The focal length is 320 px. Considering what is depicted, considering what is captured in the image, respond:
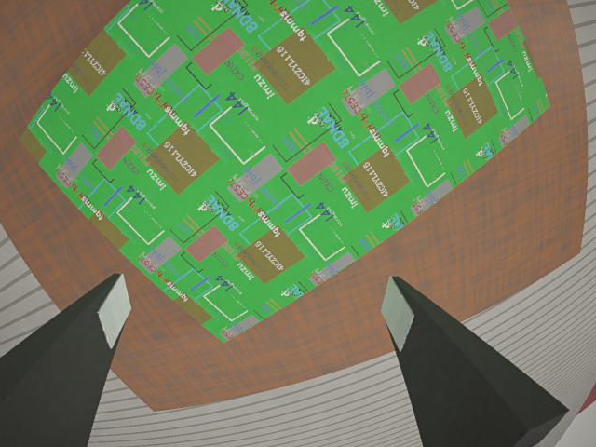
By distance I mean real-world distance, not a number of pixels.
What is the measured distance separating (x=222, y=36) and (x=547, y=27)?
8.13 inches

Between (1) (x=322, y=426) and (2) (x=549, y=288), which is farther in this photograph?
(1) (x=322, y=426)

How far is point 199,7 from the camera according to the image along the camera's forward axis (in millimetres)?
106

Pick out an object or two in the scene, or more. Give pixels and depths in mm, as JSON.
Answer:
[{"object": "book", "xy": [277, 135], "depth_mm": 133}]

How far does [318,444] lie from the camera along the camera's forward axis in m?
0.294

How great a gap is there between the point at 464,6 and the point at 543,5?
9.6cm

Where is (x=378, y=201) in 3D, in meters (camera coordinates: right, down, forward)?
(0.039, -0.010, 0.151)

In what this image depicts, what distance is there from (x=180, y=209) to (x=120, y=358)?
16.0cm

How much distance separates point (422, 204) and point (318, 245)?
0.057 meters

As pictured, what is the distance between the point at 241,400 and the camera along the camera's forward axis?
245mm

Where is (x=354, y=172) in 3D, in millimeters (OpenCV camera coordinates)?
(26, -23, 143)

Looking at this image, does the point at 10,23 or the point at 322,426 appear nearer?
the point at 10,23

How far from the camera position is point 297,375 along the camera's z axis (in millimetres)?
235

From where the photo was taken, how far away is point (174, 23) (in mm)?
107

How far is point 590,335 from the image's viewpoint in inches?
11.77

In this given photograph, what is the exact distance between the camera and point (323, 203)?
0.486ft

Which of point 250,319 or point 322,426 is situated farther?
point 322,426

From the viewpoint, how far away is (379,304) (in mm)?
211
